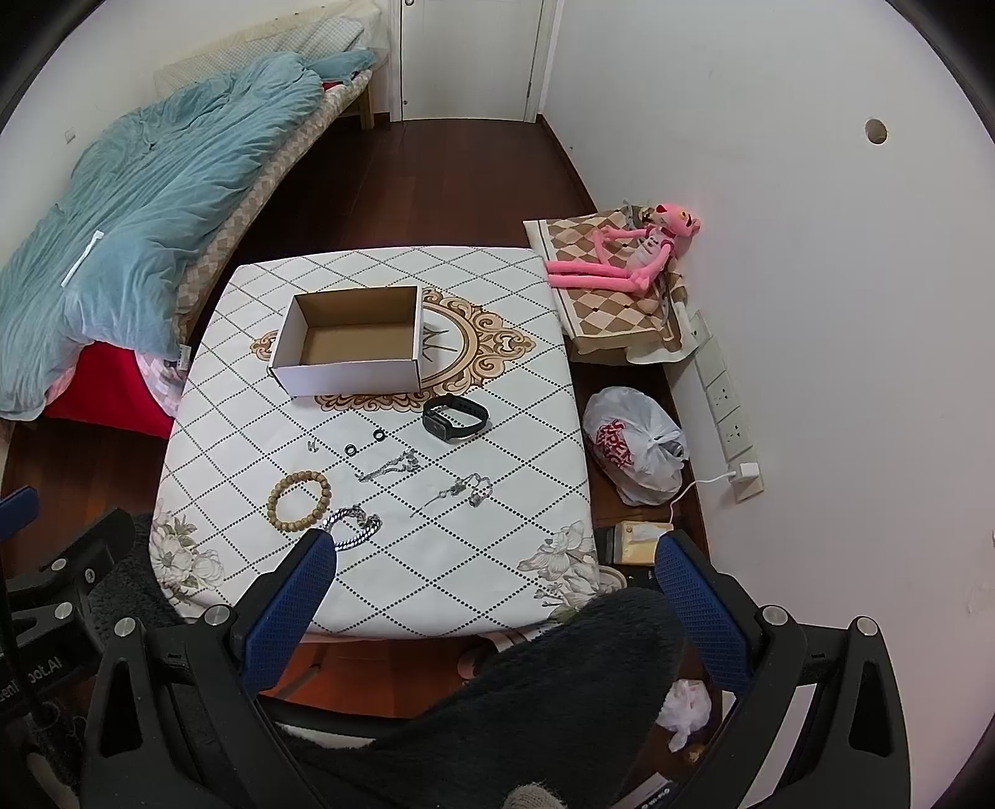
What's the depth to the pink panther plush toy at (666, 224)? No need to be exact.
Around 75 cm.

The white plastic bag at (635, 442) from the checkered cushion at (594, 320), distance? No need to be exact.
Around 30 cm.

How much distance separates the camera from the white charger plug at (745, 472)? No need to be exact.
Around 60 cm.

